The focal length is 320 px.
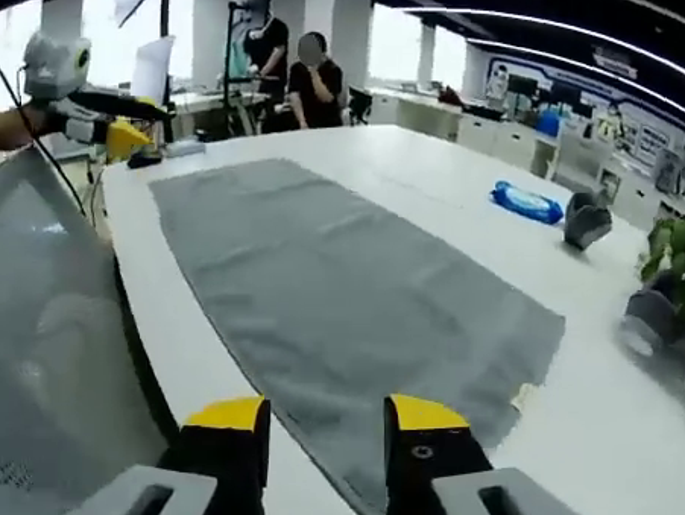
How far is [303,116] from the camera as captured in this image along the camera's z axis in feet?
7.550

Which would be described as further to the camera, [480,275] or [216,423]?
[480,275]

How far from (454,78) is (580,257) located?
276.23 inches

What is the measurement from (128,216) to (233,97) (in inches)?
81.57

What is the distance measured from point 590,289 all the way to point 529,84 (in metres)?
6.059

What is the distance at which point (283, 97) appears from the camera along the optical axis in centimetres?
239.2

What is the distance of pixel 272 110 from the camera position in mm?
2370

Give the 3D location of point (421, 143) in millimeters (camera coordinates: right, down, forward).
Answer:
(291, -411, 1095)

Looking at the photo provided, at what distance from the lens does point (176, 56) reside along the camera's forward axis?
11.461 feet

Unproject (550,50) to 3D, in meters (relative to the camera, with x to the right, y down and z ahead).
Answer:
(4.382, -4.176, 4.534)

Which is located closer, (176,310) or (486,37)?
(176,310)

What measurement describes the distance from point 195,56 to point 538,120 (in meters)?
4.617

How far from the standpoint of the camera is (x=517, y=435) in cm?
21.5

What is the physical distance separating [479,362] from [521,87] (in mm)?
6317

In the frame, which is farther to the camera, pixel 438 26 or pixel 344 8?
pixel 438 26

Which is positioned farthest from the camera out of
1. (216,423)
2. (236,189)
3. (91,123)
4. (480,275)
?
(236,189)

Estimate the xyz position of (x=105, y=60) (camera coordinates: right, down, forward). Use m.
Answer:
(-3.084, -2.652, 2.784)

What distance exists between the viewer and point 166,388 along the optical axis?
0.224m

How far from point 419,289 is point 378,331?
9.0 centimetres

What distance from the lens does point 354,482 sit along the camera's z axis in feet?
0.602

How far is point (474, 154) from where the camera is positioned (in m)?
1.073

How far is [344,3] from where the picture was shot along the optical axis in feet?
11.867

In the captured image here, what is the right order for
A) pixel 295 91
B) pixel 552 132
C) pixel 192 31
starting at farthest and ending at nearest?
pixel 192 31 → pixel 552 132 → pixel 295 91
